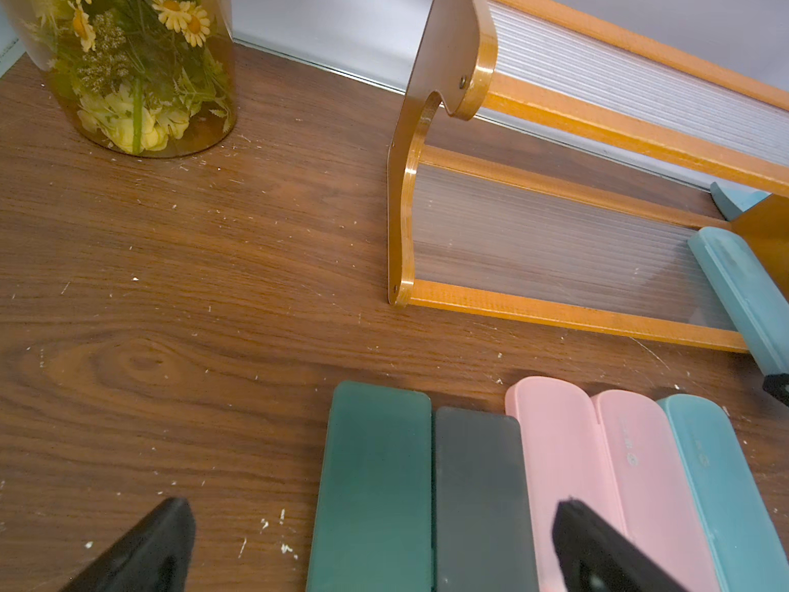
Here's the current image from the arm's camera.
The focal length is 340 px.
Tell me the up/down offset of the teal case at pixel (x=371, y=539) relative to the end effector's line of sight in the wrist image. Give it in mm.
119 millimetres down.

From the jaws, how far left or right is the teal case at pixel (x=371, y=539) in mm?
8 millimetres left.

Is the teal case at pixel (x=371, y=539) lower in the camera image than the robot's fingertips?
Yes.

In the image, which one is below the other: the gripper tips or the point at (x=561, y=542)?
The point at (x=561, y=542).

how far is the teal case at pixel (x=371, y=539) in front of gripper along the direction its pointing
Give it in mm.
64 millimetres.

